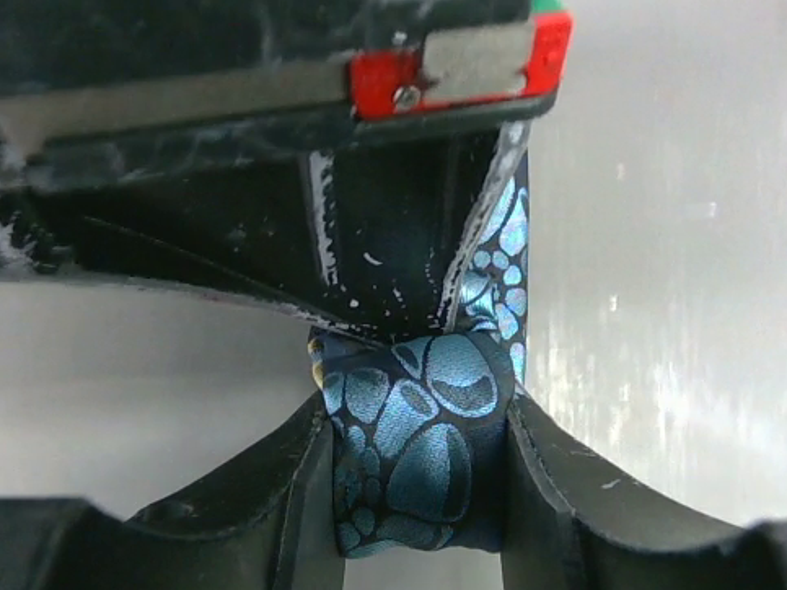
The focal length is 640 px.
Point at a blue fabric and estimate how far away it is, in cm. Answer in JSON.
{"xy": [419, 406], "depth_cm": 11.7}
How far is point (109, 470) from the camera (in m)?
0.15
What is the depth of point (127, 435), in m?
0.15
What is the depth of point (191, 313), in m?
0.15
